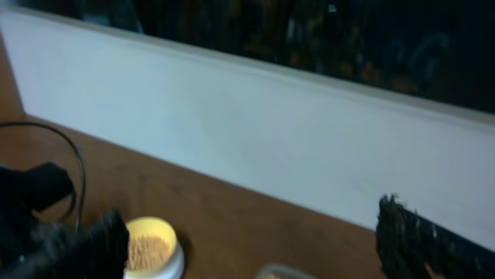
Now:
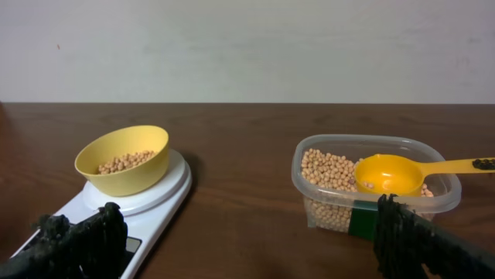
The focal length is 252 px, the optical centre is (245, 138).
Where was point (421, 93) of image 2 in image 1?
[364, 218]
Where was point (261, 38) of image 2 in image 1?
[259, 147]
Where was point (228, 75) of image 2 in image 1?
[227, 162]
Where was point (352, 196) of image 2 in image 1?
out of view
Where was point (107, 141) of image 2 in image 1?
[132, 229]
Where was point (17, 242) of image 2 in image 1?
out of view
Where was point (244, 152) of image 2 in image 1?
[225, 244]
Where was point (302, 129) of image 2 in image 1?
[271, 231]
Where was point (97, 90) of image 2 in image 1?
[116, 135]
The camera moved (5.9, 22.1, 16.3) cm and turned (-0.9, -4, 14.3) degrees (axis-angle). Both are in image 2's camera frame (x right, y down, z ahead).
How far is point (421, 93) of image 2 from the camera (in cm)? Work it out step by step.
In image 1: (364, 218)
Lens distortion: small
With the camera's turn undone = (364, 218) rotated by (0.9, 4, -14.3) degrees = (402, 182)
Disparity in y = 182 - 93 = 89 px
Pixels from centre = 182 - 138 = 44 px
Depth = (focal length · move down - pixels from centre · move ahead) / disparity = (252 · 22.1 - 44 · 16.3) / 89 = (5569.2 - 717.2) / 89 = 4852 / 89 = 54.5 cm
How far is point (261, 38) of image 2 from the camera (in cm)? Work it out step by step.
In image 1: (259, 147)
Lens distortion: small
With the camera's turn undone = (259, 147) rotated by (0.9, 4, -14.3) degrees = (278, 137)
Disparity in y = 137 - 38 = 99 px
Pixels from centre = 137 - 138 = -1 px
Depth = (focal length · move down - pixels from centre · move ahead) / disparity = (252 · 22.1 - (-1) · 16.3) / 99 = (5569.2 - (-16.3)) / 99 = 5585.5 / 99 = 56.4 cm
